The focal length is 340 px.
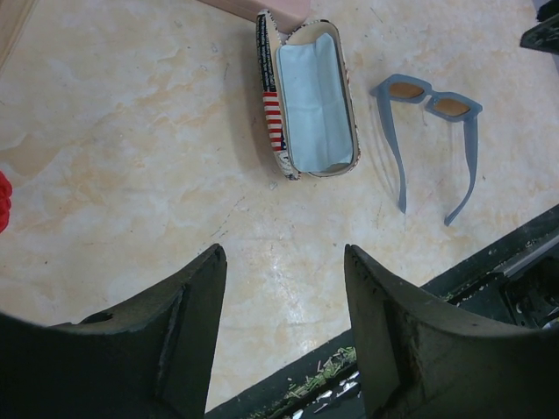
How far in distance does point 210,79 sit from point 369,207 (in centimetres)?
21.3

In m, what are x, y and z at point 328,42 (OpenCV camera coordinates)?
(0.049, -0.166, 0.339)

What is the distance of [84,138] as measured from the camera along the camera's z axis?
277mm

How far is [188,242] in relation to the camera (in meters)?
0.298

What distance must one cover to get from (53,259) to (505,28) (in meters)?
0.689

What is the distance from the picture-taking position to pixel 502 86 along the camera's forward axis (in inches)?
20.29

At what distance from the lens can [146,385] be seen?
0.067 m

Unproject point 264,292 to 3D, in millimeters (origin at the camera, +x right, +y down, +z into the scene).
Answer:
(-14, 77, 319)

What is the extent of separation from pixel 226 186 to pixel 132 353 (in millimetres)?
263

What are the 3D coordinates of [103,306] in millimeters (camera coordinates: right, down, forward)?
(-136, 75, 266)

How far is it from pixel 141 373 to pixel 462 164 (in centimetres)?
48.2

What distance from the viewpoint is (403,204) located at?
0.402 meters

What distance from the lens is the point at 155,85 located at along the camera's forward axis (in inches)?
12.07

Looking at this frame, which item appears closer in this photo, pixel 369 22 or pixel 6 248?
pixel 6 248

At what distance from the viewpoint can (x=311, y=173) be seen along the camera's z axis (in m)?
0.341

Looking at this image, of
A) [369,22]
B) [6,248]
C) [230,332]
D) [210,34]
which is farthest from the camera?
[369,22]

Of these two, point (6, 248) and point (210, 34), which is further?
point (210, 34)

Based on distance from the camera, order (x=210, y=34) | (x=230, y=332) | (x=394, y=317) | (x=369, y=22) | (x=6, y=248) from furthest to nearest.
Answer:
1. (x=369, y=22)
2. (x=210, y=34)
3. (x=230, y=332)
4. (x=6, y=248)
5. (x=394, y=317)

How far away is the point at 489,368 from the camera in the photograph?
48mm

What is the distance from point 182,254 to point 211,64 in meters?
0.184

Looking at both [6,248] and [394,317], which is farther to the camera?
[6,248]

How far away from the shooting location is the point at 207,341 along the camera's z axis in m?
0.116

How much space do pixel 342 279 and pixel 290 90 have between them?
0.201m
